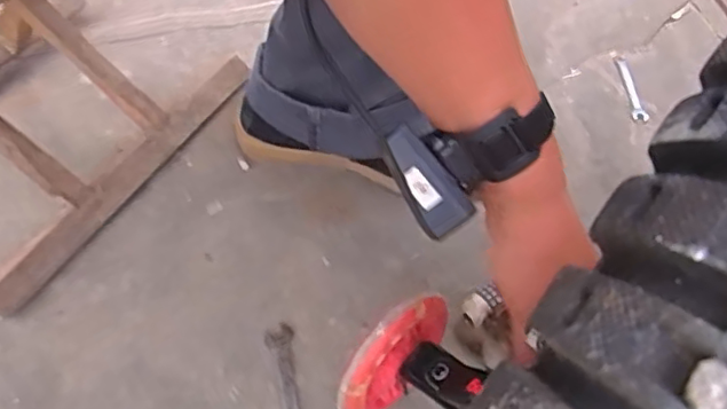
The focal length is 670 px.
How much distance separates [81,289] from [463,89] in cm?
43.7

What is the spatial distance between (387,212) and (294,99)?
0.148 m

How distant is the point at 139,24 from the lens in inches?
33.64

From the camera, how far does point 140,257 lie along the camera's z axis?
26.68 inches

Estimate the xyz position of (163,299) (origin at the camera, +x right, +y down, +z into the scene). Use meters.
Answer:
(-0.167, 0.081, 0.652)

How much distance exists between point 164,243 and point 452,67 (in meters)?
0.412

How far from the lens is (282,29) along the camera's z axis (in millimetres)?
595

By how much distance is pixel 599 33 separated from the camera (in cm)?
78.6

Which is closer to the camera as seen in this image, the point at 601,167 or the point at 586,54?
the point at 601,167

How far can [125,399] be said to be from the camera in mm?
598

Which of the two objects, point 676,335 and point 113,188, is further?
point 113,188

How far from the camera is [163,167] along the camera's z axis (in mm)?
716

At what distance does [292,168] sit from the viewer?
727mm

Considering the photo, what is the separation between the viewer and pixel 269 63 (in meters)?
0.615

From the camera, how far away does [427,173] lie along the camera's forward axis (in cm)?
39.3

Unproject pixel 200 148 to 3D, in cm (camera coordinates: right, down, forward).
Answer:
(-15.5, -5.8, 72.4)

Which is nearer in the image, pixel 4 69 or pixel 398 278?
pixel 398 278

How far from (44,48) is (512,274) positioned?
0.631 metres

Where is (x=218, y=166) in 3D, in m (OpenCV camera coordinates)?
(-0.138, -0.040, 0.721)

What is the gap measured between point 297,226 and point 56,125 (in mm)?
280

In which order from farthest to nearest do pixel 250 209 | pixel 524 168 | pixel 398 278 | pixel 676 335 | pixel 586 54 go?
pixel 586 54 → pixel 250 209 → pixel 398 278 → pixel 524 168 → pixel 676 335

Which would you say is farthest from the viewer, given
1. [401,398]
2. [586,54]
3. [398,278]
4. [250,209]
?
[586,54]

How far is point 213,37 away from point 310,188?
249mm
